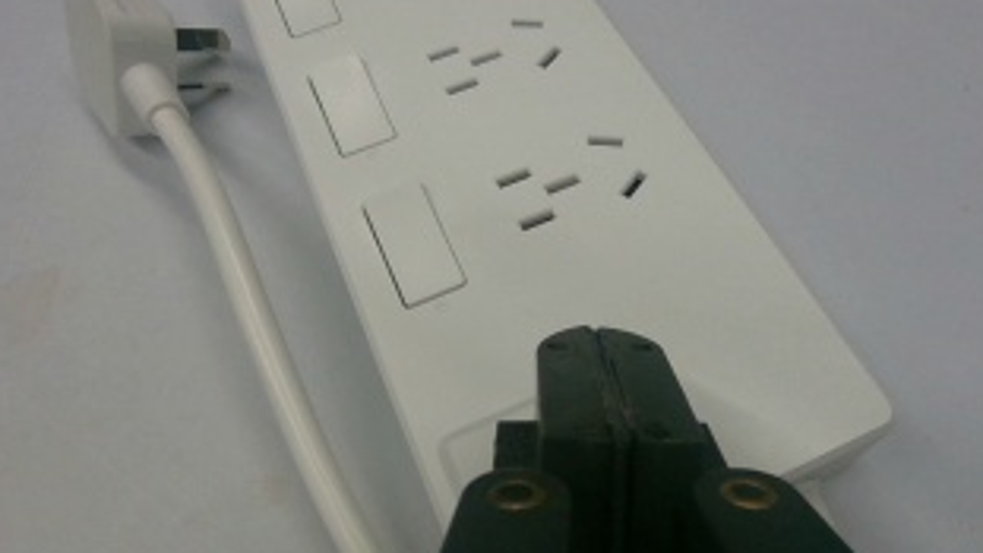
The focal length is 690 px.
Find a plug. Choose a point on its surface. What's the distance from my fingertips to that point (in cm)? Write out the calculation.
Where the fingertips would meet: at (587, 383), depth: about 11.2 cm
Plug: at (128, 36), depth: about 16.5 cm
Forward = object depth - fingertip depth = 16.5 - 11.2 = 5.3 cm
Right of the fingertips: about -10.7 cm
Down from the fingertips: about -8.1 cm
Distance = sqrt(forward^2 + right^2 + down^2) = sqrt(5.3^2 + (-10.7)^2 + (-8.1)^2) = 14.4 cm
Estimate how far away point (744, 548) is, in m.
0.063
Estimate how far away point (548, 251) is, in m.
0.143
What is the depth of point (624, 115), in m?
0.160
